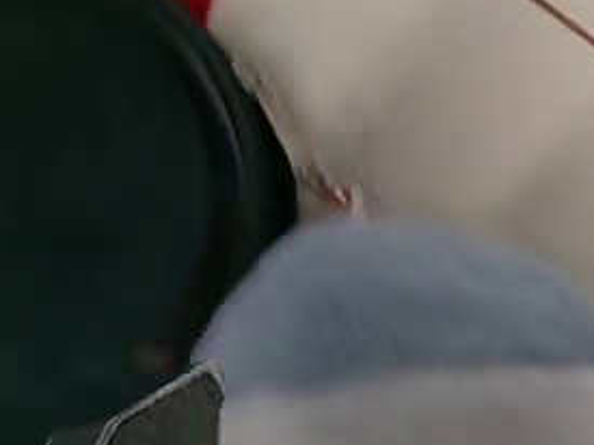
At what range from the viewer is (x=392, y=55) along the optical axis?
242 millimetres

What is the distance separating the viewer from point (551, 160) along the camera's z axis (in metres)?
0.236

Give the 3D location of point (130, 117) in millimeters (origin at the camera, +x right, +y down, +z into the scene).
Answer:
(-40, -25, 218)

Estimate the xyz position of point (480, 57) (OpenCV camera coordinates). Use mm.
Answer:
(53, -47, 245)

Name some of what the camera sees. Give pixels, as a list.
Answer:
- charm (433, 381)

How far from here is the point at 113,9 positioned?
228mm

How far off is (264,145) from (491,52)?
0.247 feet

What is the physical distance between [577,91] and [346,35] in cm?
6.9

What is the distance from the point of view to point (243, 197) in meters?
0.211

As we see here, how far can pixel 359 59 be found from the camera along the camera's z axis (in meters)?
0.240

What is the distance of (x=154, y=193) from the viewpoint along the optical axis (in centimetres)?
21.2

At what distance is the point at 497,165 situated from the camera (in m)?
0.233

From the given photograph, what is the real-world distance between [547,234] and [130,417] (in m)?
0.165

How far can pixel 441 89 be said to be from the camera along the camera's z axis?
0.787 feet

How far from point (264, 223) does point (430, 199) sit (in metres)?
0.047
